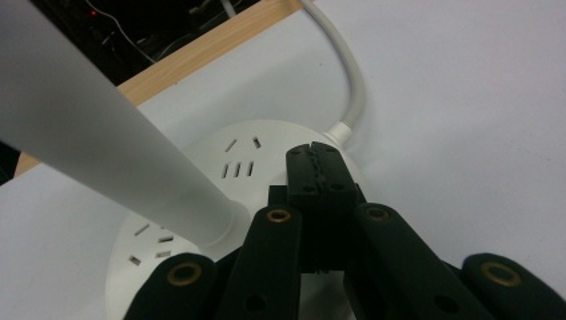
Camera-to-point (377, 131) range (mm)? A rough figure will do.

About 154 mm

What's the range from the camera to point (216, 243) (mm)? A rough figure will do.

About 99 mm

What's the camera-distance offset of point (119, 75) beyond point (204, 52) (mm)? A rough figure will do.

About 1251 mm

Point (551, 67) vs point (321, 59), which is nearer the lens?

Point (551, 67)

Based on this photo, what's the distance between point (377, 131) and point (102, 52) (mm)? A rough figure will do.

About 1707 mm

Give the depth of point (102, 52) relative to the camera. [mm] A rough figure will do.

About 1456 mm

